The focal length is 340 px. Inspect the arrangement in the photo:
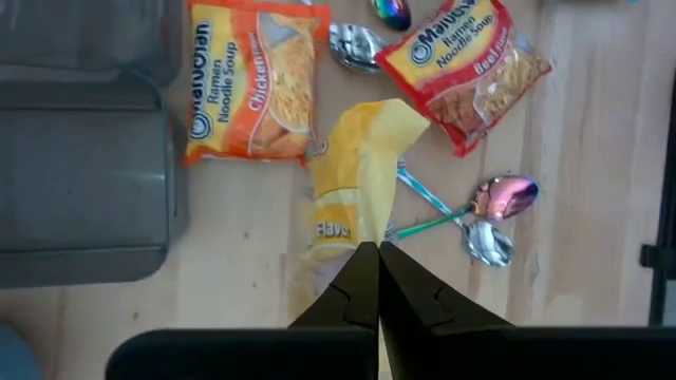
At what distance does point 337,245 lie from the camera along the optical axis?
11.6cm

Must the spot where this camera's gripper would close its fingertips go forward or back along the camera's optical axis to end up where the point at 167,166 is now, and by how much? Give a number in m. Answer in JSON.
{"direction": "forward", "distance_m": 0.134}

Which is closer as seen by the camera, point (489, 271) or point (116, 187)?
point (116, 187)

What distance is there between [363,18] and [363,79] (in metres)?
0.058

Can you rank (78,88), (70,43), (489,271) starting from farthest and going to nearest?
(489,271), (70,43), (78,88)

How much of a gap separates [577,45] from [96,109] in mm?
475

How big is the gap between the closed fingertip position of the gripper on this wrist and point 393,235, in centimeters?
23.1

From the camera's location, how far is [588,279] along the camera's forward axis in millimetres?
377

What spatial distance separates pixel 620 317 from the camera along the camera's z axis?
38.6 centimetres

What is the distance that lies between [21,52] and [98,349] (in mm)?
255

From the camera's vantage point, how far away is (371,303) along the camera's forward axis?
6.7 cm

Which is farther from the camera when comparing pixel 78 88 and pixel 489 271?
pixel 489 271

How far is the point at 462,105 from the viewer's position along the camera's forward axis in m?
0.297

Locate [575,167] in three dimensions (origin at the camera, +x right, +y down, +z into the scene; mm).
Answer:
(255, -29, 369)

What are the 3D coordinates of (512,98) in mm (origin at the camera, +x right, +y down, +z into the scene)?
(158, -87, 312)

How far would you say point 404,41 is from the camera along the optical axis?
0.963ft

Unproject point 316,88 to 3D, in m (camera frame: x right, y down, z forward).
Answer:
(-0.023, -0.098, 0.319)

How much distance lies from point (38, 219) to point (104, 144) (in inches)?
3.20

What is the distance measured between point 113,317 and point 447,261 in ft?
1.025

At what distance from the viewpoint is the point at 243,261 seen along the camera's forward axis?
31.2 centimetres

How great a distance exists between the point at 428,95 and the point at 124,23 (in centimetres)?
26.6

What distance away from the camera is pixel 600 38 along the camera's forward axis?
368 millimetres

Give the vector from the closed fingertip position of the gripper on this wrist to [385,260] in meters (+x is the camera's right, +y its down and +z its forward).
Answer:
(0.001, -0.002, -0.020)

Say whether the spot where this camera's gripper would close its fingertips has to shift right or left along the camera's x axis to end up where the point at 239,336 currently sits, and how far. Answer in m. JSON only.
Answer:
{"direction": "left", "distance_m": 0.021}

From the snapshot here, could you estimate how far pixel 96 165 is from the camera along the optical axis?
0.288 metres

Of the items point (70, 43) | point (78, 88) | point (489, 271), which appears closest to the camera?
point (78, 88)

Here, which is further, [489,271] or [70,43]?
[489,271]
